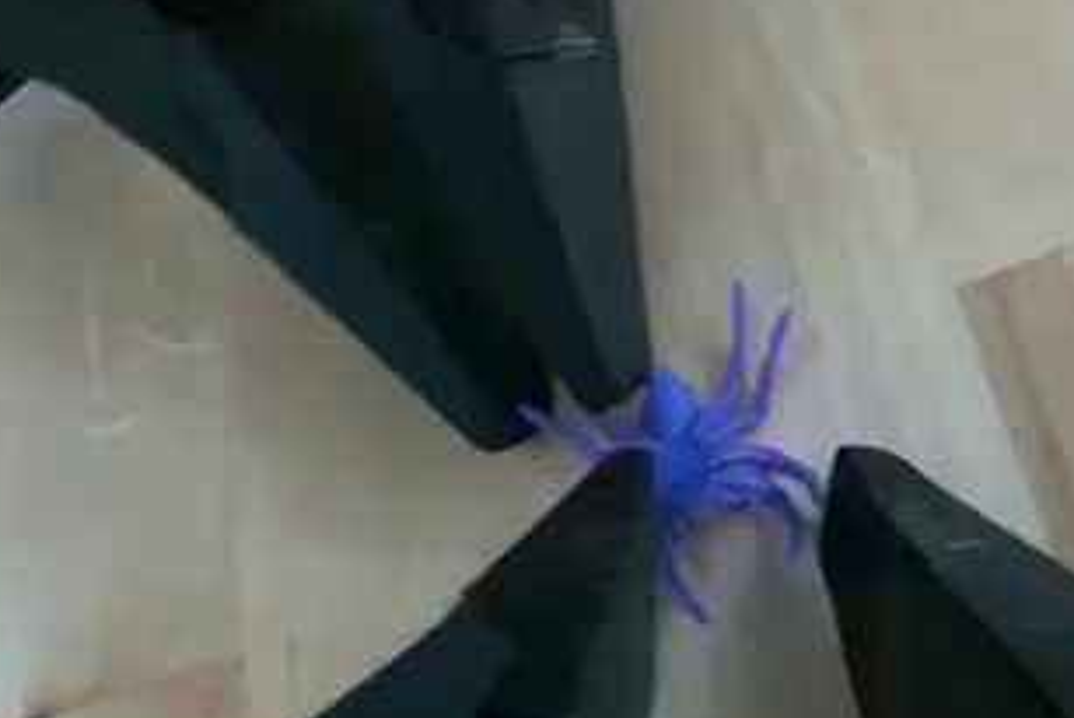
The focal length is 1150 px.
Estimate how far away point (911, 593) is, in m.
0.087
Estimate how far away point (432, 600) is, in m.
0.123
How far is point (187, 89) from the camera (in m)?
0.111
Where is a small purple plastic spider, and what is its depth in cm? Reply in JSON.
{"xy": [690, 450], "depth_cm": 11.6}
